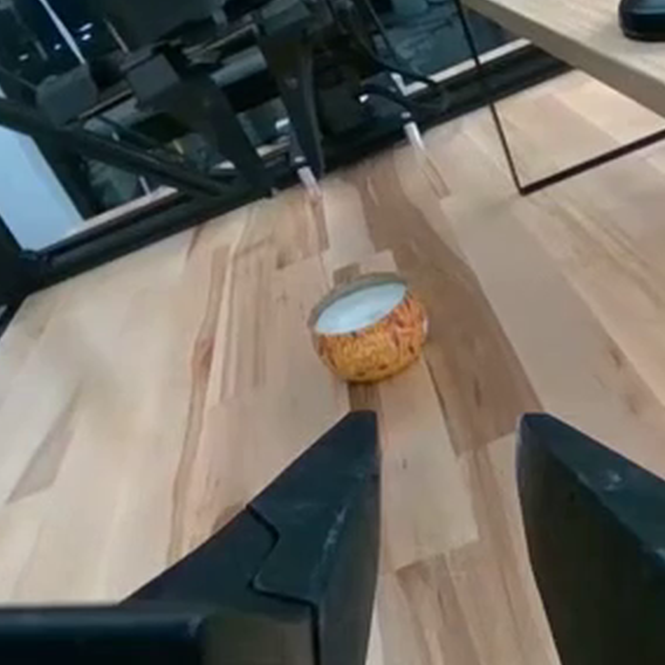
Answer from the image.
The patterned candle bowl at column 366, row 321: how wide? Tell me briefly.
Just about 2.3 inches.
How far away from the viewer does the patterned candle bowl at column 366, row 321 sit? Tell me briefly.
About 15.3 inches from the camera.
